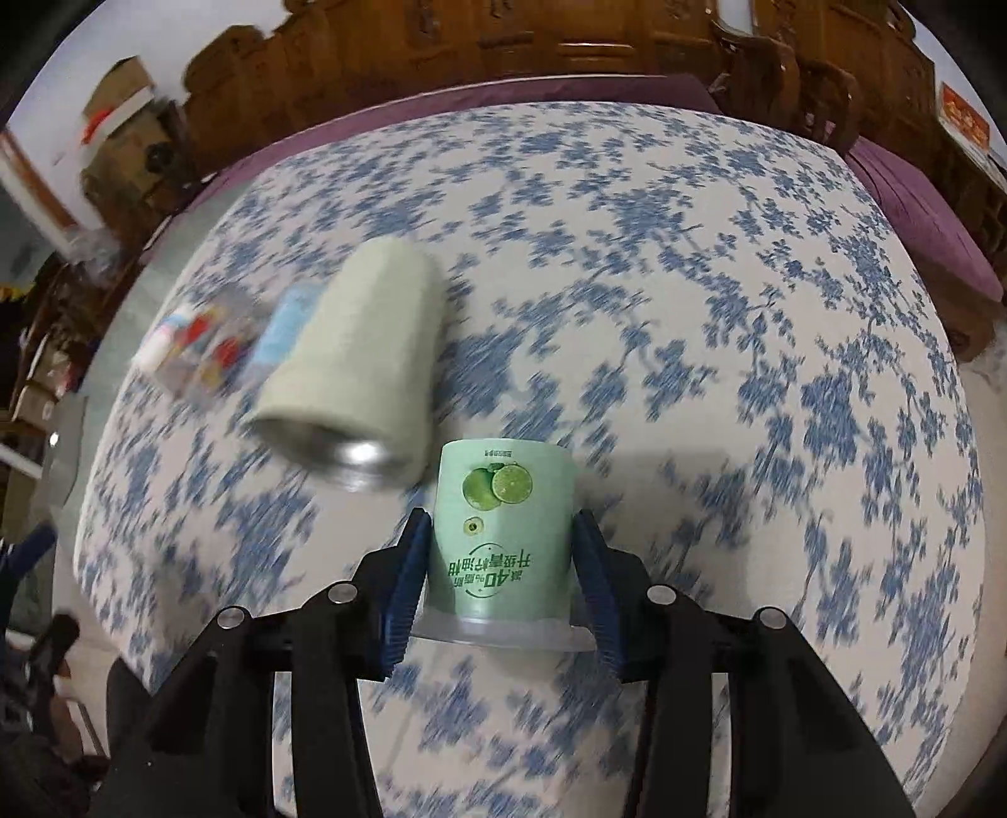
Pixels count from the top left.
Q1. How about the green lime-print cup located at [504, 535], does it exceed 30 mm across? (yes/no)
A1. Yes.

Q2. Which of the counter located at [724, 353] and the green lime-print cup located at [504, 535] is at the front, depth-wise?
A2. green lime-print cup

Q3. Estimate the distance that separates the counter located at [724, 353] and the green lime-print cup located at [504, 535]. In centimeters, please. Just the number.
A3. 18.5

